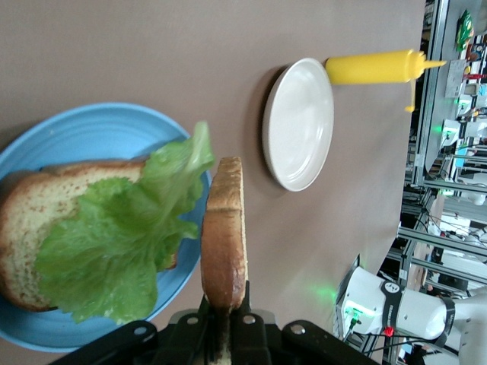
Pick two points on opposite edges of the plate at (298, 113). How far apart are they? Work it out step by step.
Physical size ≈ 20.4 cm
Opposite edges: (289, 190), (306, 58)
Size in the image = √((306 - 289)² + (190 - 58)²) = 133 px
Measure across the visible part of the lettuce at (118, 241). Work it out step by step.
Physical size ≈ 15.8 cm
Opposite edges: (72, 316), (180, 142)
Size in the image = √((180 - 72)² + (316 - 142)²) = 205 px
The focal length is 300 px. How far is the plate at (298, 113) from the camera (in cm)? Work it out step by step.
Depth = focal length × physical size / size in the image = 300 × 20.4 / 133 = 46.0 cm
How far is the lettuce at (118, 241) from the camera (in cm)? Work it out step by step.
Depth = focal length × physical size / size in the image = 300 × 15.8 / 205 = 23.1 cm
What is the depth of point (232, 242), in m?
0.128
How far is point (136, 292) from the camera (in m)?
0.237
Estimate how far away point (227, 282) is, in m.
0.123
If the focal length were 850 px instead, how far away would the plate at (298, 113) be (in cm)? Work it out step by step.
Depth = focal length × physical size / size in the image = 850 × 20.4 / 133 = 130.4 cm
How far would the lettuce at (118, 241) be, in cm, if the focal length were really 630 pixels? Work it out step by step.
Depth = focal length × physical size / size in the image = 630 × 15.8 / 205 = 48.6 cm
